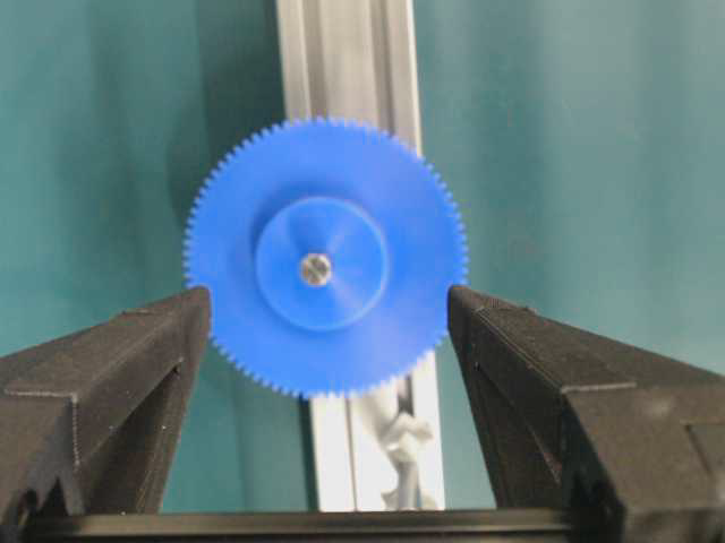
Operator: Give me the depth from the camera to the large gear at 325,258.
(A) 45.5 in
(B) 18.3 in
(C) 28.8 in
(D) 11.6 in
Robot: D
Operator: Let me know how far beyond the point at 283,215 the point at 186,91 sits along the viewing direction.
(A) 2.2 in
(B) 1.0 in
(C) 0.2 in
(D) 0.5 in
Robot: A
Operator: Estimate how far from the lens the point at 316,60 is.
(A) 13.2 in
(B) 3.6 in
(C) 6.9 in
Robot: A
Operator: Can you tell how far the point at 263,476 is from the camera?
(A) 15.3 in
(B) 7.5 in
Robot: A
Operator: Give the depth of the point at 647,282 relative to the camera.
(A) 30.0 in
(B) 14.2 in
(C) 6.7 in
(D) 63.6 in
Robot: B
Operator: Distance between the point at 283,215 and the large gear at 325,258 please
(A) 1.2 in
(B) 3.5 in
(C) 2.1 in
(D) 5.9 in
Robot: A
